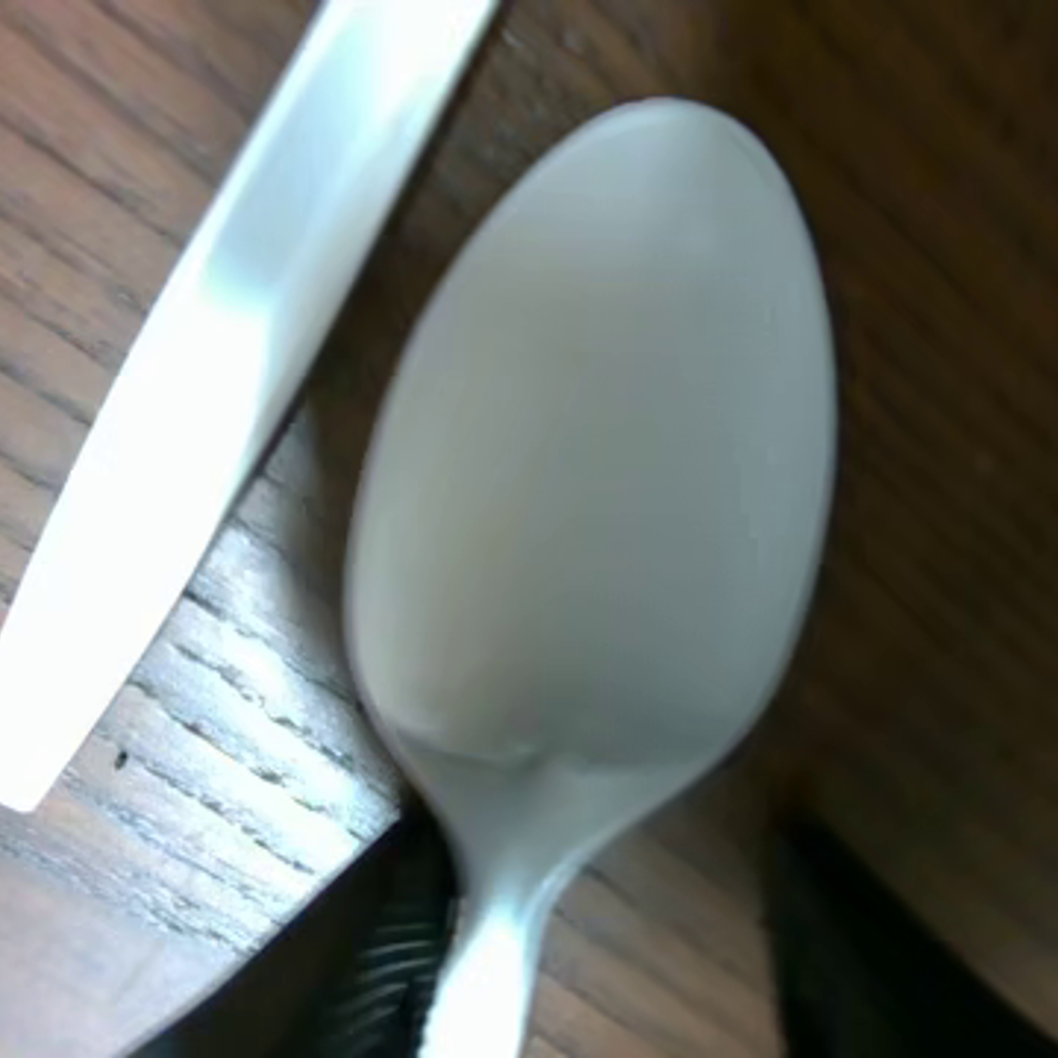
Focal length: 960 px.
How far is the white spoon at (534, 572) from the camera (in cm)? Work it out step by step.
Actual size ≈ 3.9 cm
Endpoints: (354, 527), (793, 637)
Apparent size = √((793 − 354)² + (637 − 527)²) = 453 px
Depth = focal length × actual size ÷ apparent size = 960 × 3.9 ÷ 453 = 8.3 cm
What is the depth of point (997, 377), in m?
0.08
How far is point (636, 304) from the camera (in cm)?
7.1
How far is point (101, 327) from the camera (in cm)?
7.5
